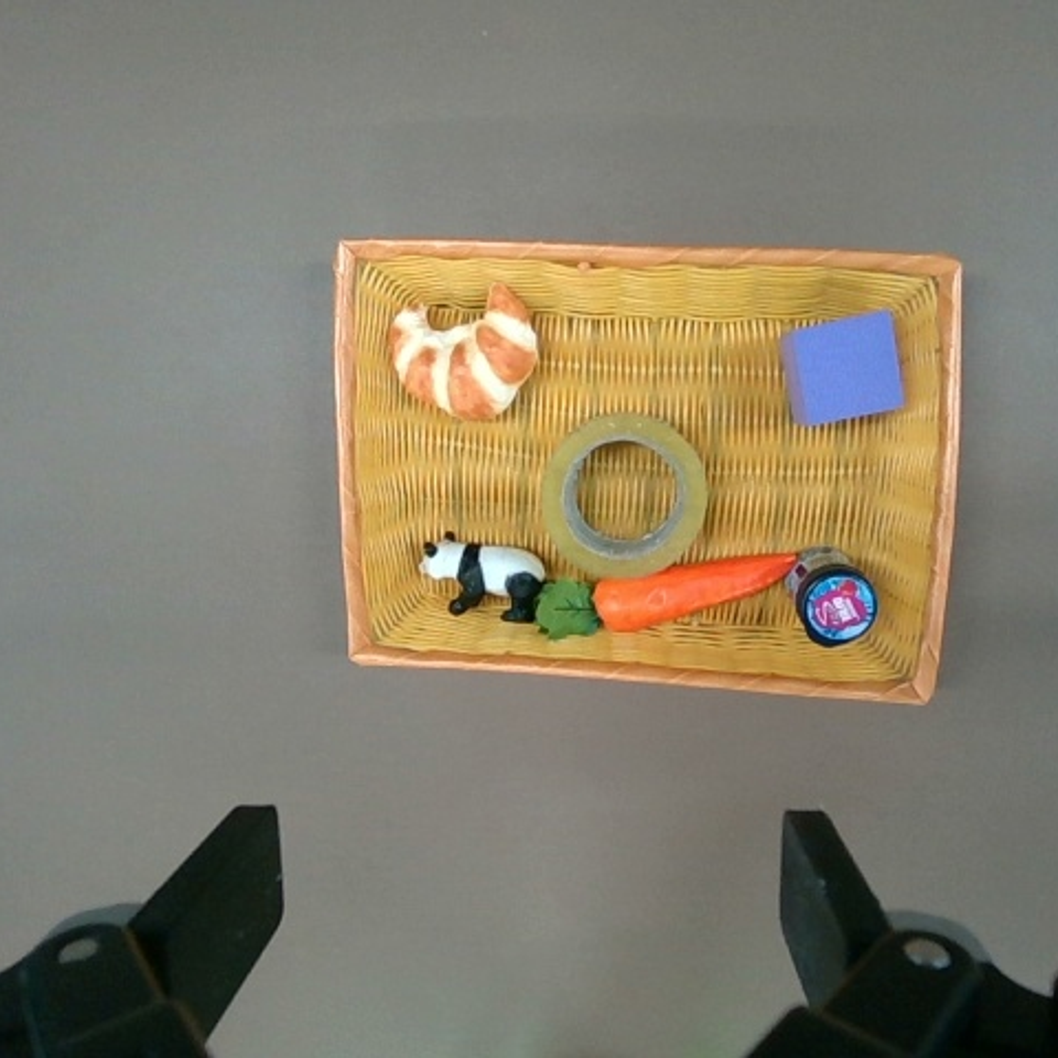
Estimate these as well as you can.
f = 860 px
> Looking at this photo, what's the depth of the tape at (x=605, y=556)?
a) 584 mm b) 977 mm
a
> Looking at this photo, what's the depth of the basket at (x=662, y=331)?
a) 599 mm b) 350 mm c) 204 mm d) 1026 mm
a
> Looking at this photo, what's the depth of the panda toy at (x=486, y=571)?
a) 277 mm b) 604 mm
b
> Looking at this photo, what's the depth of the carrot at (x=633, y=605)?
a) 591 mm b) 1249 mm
a
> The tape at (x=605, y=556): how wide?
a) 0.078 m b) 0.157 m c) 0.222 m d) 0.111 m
d
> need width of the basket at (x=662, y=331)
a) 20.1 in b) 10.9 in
b
